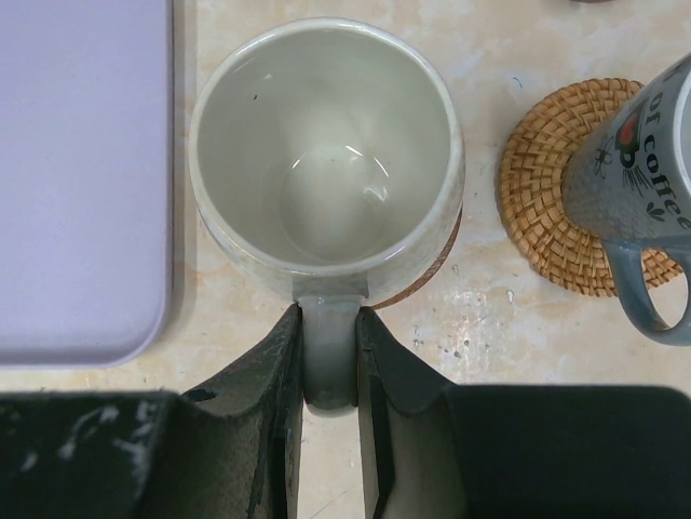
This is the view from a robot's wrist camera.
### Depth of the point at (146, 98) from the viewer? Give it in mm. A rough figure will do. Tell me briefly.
It's about 219 mm away.

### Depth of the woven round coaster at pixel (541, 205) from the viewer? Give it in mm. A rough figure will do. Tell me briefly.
It's about 206 mm away.

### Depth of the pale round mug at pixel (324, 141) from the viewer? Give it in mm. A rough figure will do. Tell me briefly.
It's about 163 mm away.

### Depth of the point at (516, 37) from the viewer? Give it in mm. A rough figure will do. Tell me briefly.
It's about 215 mm away.

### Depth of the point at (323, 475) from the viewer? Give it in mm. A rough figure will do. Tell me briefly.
It's about 209 mm away.

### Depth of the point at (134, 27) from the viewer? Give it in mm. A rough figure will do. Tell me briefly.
It's about 221 mm away.

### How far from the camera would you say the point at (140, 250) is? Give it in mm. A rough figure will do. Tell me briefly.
Roughly 215 mm from the viewpoint.

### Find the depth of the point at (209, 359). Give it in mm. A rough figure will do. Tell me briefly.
Its depth is about 214 mm.

